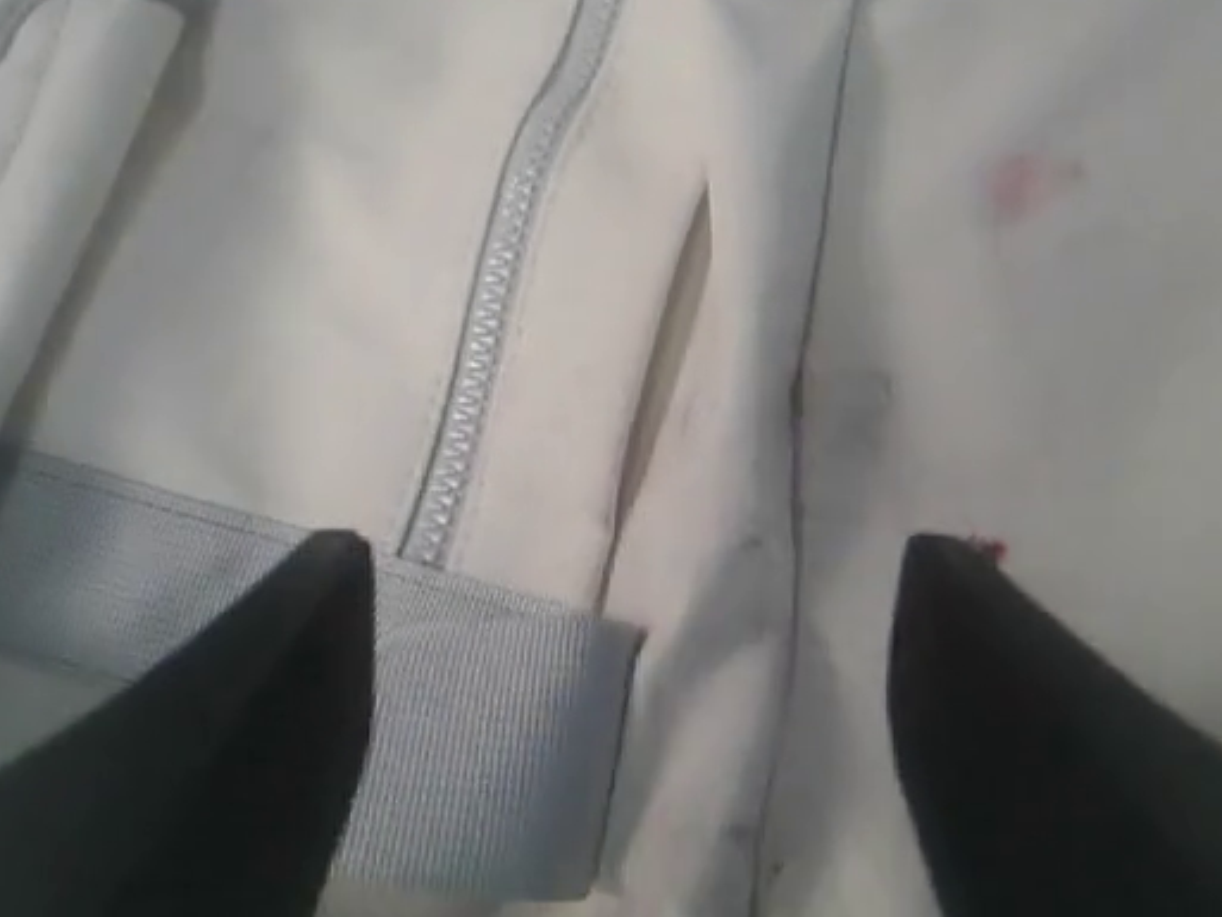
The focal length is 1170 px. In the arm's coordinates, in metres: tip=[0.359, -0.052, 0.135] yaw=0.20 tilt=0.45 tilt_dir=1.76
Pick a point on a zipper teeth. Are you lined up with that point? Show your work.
Zipper teeth: at (541, 132)
Going straight down, the gripper lands at: (632, 526)
Offset right in the picture ≈ -0.017 m
Offset up in the picture ≈ 0.071 m
Picture right, in the arm's axes = (cos(yaw), sin(yaw)) = (cos(0.20), sin(0.20)) = (0.980, 0.199)
Picture up, in the arm's axes = (-sin(yaw), cos(yaw)) = (-0.199, 0.980)
Move = offset right * picture right + offset up * picture up = -0.017 * (0.980, 0.199) + 0.071 * (-0.199, 0.980) = (-0.031, 0.066) m
Target = tip + move = (0.359, -0.052) + (-0.031, 0.066) = (0.328, 0.014) m
Length of the move = sqrt((-0.031)^2 + 0.066^2) = 0.073 m
Lined up (within 0.02 m)? 0.073 >= 0.02, so no
